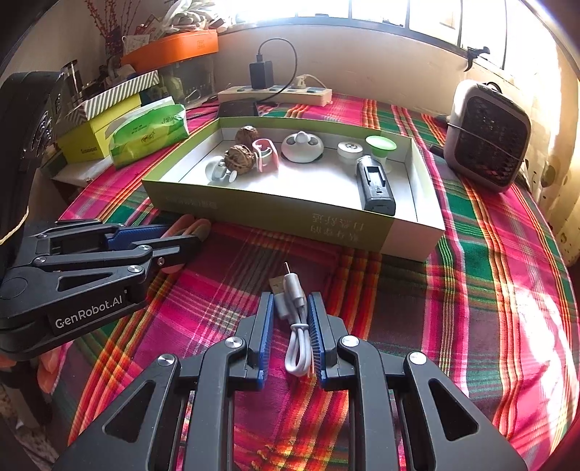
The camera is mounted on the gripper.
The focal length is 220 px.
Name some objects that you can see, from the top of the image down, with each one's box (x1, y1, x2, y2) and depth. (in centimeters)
- black power adapter: [249, 38, 298, 103]; 36.7 cm
- black plastic device: [249, 61, 274, 89]; 36.8 cm
- white power strip: [218, 86, 332, 107]; 35.7 cm
- green tissue pack: [107, 97, 189, 169]; 25.6 cm
- black plastic device: [217, 99, 259, 118]; 34.3 cm
- green suction cup: [365, 136, 397, 158]; 19.0 cm
- pink plastic clip: [252, 138, 279, 172]; 21.7 cm
- black plastic device: [356, 155, 396, 216]; 15.8 cm

